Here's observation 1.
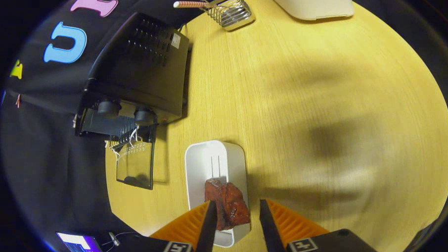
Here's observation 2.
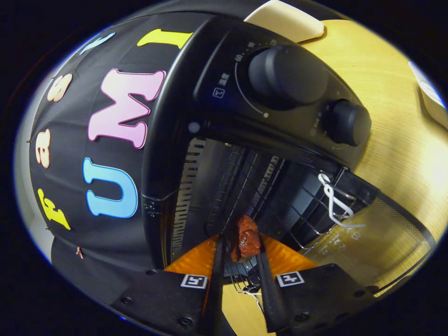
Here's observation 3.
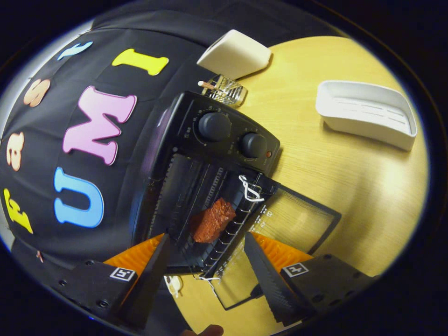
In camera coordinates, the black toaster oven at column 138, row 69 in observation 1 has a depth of 0.221m.
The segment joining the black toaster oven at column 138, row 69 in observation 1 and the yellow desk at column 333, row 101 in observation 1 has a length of 0.286m.
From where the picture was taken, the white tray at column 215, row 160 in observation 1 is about 0.241m away.
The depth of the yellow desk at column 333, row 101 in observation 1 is 0.162m.
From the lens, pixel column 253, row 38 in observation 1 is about 0.249m away.
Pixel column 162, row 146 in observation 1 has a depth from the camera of 0.339m.
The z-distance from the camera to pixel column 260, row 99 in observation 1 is 0.221m.
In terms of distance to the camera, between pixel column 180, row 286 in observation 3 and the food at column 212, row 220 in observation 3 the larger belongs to pixel column 180, row 286 in observation 3.
